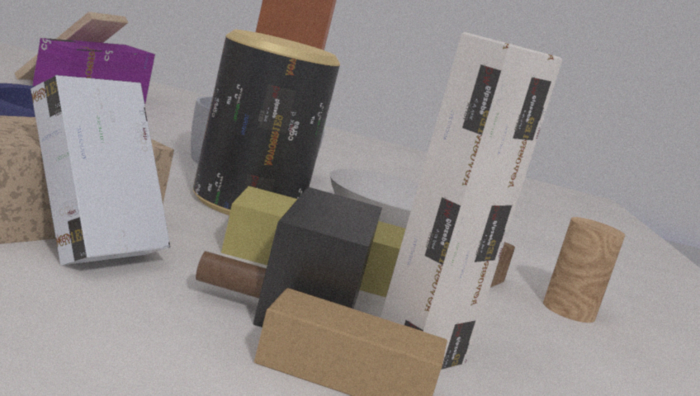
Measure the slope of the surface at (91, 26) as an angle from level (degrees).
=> 46 deg
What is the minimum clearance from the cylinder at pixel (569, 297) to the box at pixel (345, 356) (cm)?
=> 16.8 cm
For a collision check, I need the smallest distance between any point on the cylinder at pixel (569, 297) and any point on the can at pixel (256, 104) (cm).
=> 16.3 cm
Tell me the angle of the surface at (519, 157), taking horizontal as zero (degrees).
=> 90 deg
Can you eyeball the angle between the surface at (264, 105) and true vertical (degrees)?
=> 0 deg
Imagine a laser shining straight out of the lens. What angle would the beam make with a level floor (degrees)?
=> 13 deg
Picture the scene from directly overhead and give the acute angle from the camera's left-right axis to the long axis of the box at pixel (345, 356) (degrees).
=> 12 deg
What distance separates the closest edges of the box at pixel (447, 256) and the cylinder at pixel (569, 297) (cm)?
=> 12.6 cm
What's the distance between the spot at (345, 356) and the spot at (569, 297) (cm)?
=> 21.0 cm
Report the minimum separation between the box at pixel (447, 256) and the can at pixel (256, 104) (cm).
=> 15.4 cm
